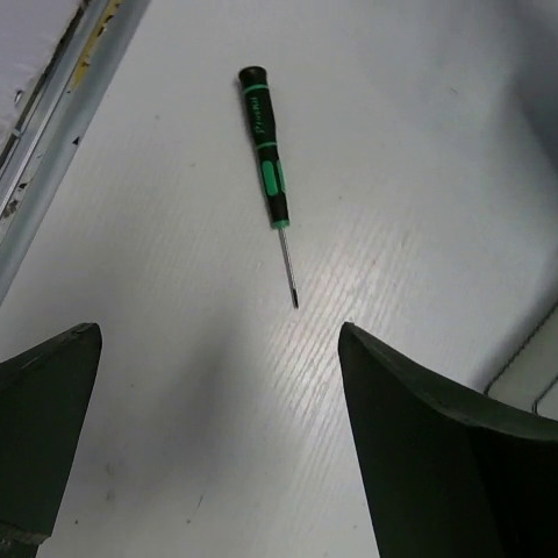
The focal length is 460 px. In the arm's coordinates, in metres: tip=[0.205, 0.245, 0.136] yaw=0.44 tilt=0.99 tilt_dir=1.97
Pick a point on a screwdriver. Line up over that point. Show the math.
Screwdriver: at (254, 78)
Spot straight below the gripper: (212, 334)
Gap right in the picture: about 0.021 m
Gap up in the picture: about 0.153 m
Picture right, in the arm's axes = (cos(yaw), sin(yaw)) = (cos(0.44), sin(0.44)) = (0.905, 0.426)
Picture up, in the arm's axes = (-sin(yaw), cos(yaw)) = (-0.426, 0.905)
Move = gap right * picture right + gap up * picture up = 0.021 * (0.905, 0.426) + 0.153 * (-0.426, 0.905) = (-0.046, 0.147) m
Goal = tip + move = (0.205, 0.245) + (-0.046, 0.147) = (0.159, 0.392) m
Distance to move = sqrt((-0.046)^2 + 0.147^2) = 0.154 m
Lined up to begin with (within 0.02 m)? 0.154 >= 0.02, so no
